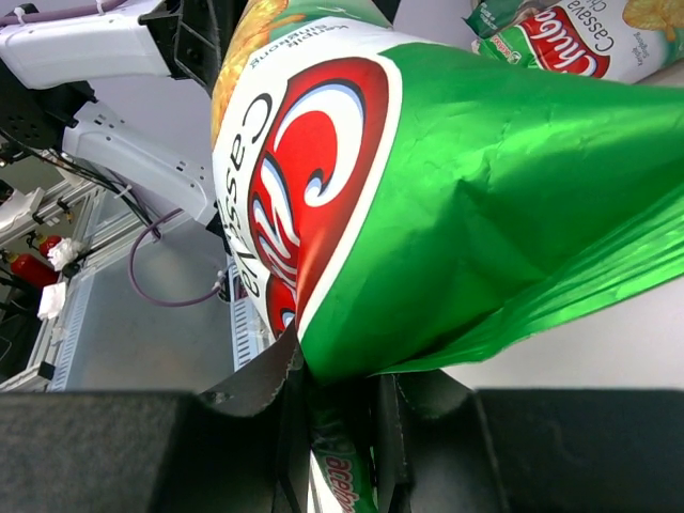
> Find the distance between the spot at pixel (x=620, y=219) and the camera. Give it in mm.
About 65 mm.
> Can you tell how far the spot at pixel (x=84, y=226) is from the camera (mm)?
Its depth is about 1098 mm.
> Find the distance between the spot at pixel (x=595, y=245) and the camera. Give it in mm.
Somewhere near 67 mm.
